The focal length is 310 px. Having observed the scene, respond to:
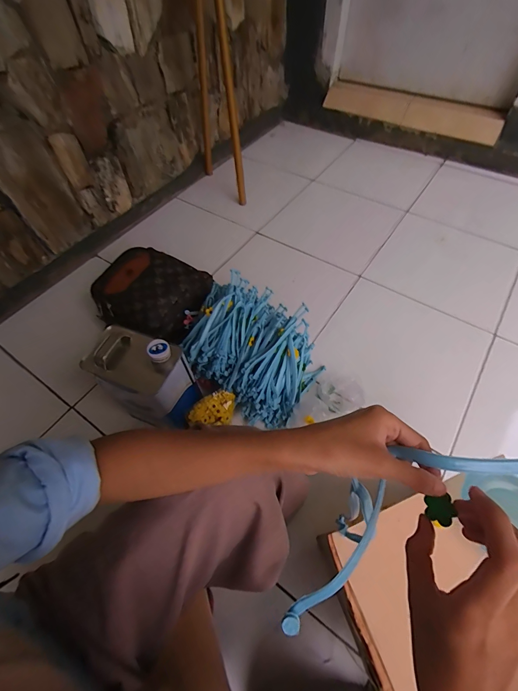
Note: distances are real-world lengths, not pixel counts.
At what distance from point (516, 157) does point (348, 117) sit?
0.635 metres

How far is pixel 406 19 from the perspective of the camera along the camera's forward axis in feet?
3.689

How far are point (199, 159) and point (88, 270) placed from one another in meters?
0.605

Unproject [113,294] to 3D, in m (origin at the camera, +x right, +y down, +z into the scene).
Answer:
(-0.356, -0.126, 0.769)

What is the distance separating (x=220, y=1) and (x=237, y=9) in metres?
0.394

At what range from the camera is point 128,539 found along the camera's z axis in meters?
0.314

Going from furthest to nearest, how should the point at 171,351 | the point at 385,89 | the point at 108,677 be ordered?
the point at 385,89
the point at 171,351
the point at 108,677

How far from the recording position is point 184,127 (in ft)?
3.575

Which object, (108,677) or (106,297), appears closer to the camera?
(108,677)

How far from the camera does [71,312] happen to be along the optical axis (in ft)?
3.171

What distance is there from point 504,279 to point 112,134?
1.254m

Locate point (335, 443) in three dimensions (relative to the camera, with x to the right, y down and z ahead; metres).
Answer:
(0.058, 0.074, 0.239)

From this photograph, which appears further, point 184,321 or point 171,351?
point 184,321

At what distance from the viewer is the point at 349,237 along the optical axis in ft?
3.492

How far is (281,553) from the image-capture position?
32.4 cm

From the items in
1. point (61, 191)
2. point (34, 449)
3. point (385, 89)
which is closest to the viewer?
point (34, 449)

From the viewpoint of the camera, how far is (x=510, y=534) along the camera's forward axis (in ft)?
0.550

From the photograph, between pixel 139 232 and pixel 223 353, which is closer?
pixel 223 353

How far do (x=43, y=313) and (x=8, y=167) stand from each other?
0.381 meters

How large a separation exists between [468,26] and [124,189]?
4.248 ft

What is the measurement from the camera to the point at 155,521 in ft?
1.000

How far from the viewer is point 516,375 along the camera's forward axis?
882 millimetres

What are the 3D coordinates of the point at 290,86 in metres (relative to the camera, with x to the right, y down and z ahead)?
(0.134, -1.108, 1.346)
